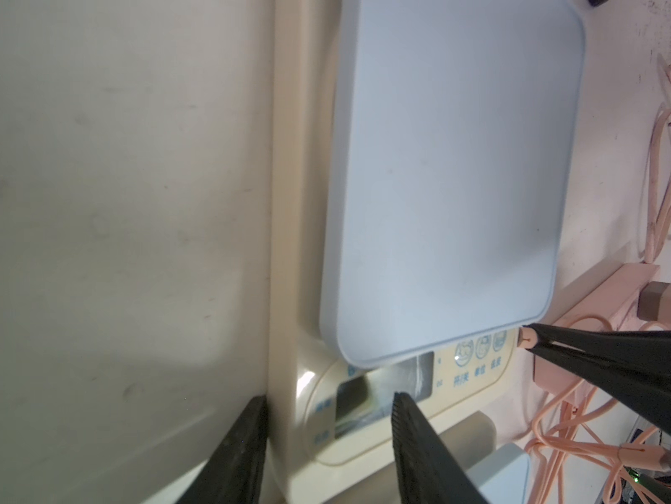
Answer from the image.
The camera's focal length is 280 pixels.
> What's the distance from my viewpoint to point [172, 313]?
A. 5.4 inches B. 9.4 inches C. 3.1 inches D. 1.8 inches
C
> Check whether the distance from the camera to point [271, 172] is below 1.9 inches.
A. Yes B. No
B
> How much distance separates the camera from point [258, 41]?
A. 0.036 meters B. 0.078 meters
B
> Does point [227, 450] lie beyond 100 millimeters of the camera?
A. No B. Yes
A
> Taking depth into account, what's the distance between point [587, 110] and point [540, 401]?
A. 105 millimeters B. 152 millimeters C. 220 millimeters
C
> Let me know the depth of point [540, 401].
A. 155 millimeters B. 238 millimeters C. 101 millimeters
B
